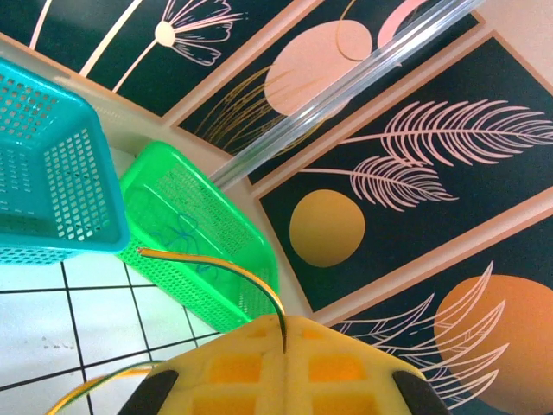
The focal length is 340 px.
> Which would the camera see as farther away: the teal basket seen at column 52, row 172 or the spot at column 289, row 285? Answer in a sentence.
It's the spot at column 289, row 285.
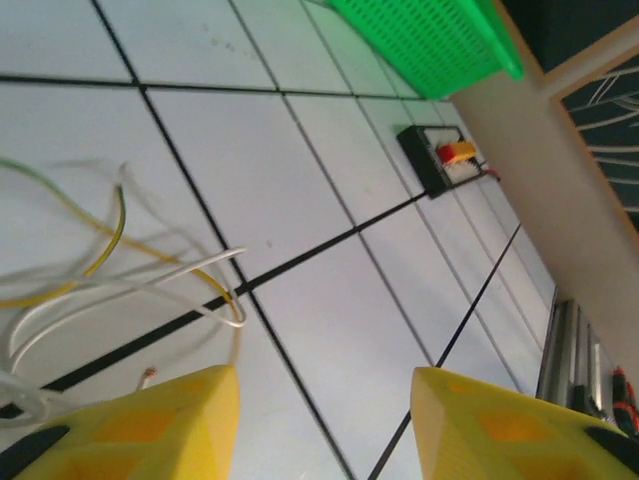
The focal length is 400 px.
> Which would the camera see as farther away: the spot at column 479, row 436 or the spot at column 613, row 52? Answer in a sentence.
It's the spot at column 613, row 52.
